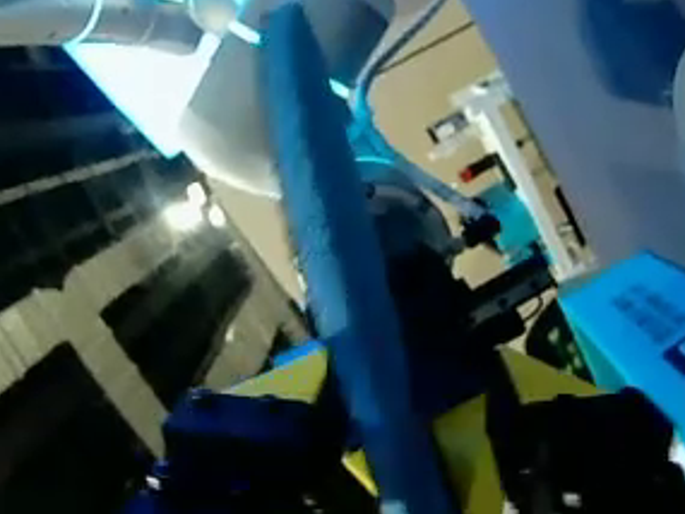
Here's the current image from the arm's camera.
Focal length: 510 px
What depth would a depth sensor at the camera report for pixel x=66, y=78 (m)? Answer in a sentence.
I'd estimate 4.75 metres.
How much deeper does pixel x=51, y=92 sit in the image than pixel x=474, y=61 (m)? Tell me briefly.
Close to 2.45 metres.
For this image, is the camera closer to pixel x=37, y=236 or not, when compared with pixel x=61, y=505? Yes or no?
no
distance from camera to pixel x=22, y=186 (m)? Answer in a sentence.
The camera is 3.90 metres from pixel x=22, y=186.
